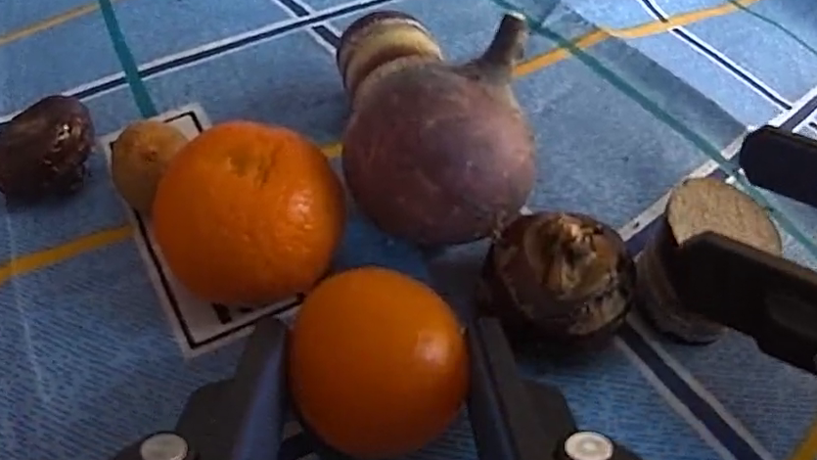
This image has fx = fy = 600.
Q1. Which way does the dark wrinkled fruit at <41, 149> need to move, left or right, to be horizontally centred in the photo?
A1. Right.

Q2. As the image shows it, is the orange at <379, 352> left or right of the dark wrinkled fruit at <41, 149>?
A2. Right.

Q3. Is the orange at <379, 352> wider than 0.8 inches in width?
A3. Yes.

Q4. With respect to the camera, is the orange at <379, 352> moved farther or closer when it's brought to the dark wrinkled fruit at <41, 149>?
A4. Farther.

